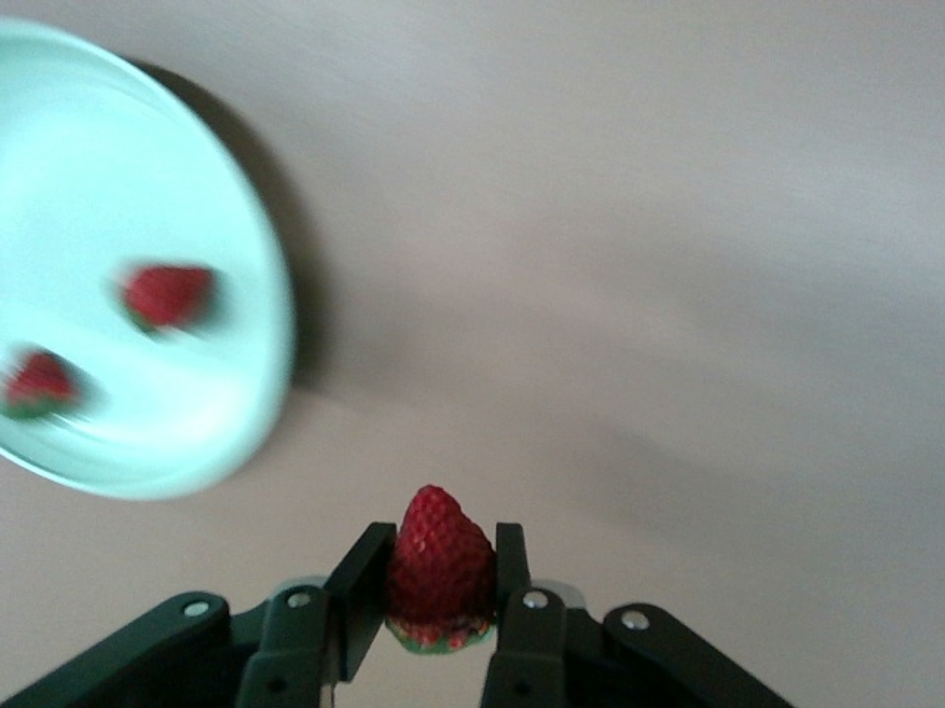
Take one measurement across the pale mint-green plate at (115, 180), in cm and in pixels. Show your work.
Actual size ≈ 18.4 cm
Edges: (146, 75), (146, 497)
Apparent size = 497 − 75 = 422 px
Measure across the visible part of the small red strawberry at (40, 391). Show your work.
Actual size ≈ 3.2 cm
Edges: (40, 350), (40, 416)
Apparent size = 416 − 350 = 66 px
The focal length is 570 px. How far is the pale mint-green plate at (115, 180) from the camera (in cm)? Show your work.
Depth = focal length × actual size / apparent size = 570 × 18.4 / 422 = 24.9 cm
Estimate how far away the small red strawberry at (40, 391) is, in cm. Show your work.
Depth = focal length × actual size / apparent size = 570 × 3.2 / 66 = 27.6 cm
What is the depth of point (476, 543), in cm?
14.2
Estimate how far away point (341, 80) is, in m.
0.219
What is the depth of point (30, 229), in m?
0.257
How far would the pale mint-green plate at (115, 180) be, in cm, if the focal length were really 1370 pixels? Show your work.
Depth = focal length × actual size / apparent size = 1370 × 18.4 / 422 = 59.7 cm
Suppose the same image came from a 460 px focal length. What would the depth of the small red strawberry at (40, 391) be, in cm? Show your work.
Depth = focal length × actual size / apparent size = 460 × 3.2 / 66 = 22.3 cm
